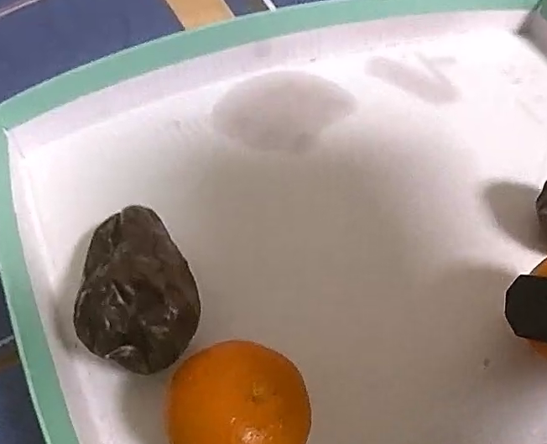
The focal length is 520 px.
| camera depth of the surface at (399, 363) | 0.153 m |
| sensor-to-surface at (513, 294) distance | 0.139 m |
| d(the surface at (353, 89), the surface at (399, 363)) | 0.126 m |
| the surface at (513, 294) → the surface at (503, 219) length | 0.057 m |
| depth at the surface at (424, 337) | 0.158 m |
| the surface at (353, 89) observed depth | 0.224 m |
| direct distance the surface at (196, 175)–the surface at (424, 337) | 0.100 m |
